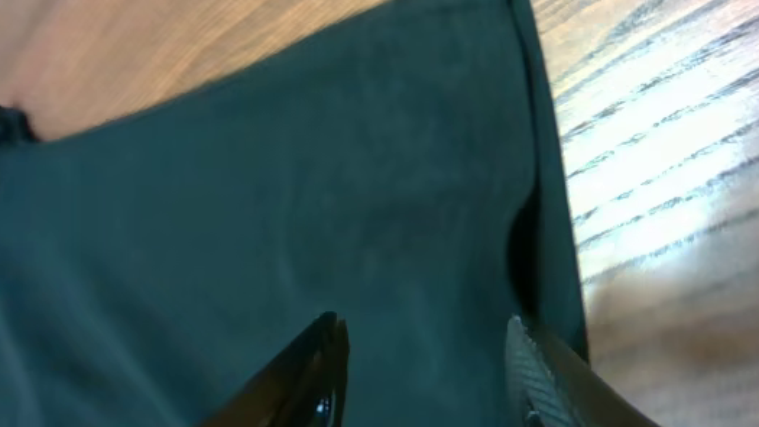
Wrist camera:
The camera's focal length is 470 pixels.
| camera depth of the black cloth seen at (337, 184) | 0.189 m. |
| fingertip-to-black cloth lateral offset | Left: 0.036 m. |
